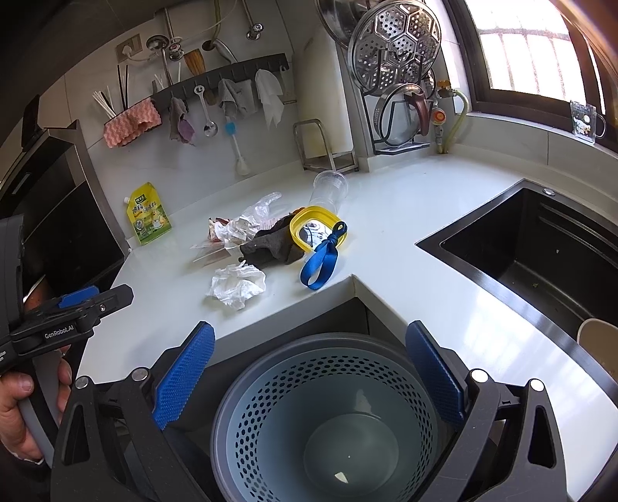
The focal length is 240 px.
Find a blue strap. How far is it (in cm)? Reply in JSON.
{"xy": [321, 263], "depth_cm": 27.1}
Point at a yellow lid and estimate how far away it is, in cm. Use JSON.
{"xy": [319, 228], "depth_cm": 33.6}
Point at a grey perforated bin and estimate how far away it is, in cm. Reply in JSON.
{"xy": [328, 417], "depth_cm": 39.9}
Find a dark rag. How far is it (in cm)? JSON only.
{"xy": [272, 247], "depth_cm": 30.3}
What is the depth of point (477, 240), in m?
0.313
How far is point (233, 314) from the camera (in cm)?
27.0
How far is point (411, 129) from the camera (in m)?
0.549
